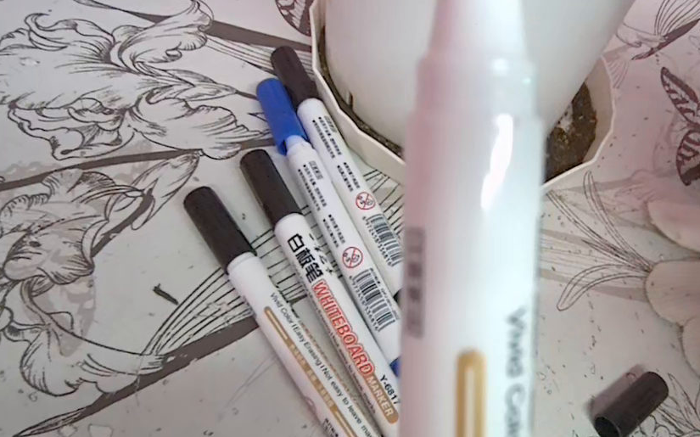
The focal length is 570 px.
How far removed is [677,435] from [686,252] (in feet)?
0.310

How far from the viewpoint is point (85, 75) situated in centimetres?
28.3

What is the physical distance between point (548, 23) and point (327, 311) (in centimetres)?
12.9

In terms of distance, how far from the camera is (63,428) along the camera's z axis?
8.04 inches

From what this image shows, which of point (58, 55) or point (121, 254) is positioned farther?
point (58, 55)

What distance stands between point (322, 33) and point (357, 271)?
127 mm

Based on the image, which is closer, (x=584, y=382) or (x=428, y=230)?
(x=428, y=230)

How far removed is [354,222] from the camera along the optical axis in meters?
0.242

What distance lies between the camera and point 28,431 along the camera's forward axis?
20.3cm

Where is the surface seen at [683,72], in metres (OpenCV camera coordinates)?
(0.219, -0.091, 0.347)

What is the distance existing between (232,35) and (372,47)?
3.69 inches

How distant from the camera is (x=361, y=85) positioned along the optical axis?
267mm

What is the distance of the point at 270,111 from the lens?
27.2 cm

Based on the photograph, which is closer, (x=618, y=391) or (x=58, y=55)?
(x=618, y=391)

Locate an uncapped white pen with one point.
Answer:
(468, 278)

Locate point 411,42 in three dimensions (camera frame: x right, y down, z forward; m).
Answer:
(0.026, -0.065, 0.227)

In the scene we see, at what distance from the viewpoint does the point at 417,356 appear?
0.160ft

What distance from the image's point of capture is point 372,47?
24.5 cm
